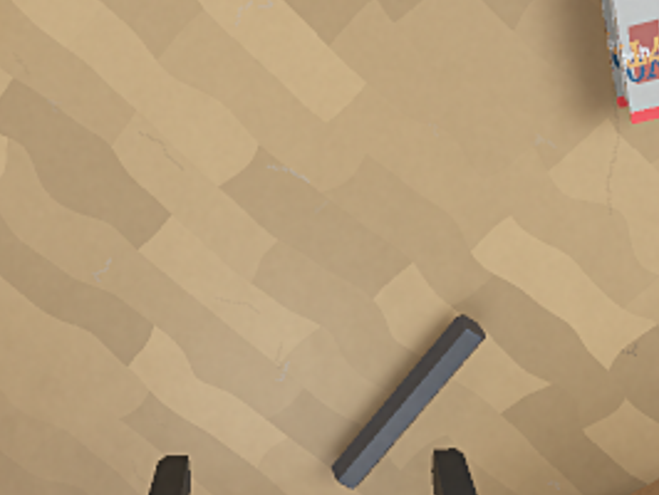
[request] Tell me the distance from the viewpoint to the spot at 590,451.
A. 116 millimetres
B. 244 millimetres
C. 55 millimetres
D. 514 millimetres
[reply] B
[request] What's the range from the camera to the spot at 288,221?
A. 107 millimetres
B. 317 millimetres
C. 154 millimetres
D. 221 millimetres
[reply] D
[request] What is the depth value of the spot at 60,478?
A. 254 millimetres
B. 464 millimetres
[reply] A
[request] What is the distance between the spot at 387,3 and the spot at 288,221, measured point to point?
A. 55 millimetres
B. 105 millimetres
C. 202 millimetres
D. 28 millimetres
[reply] A
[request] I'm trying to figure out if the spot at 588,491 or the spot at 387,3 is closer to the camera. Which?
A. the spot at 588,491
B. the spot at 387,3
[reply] B
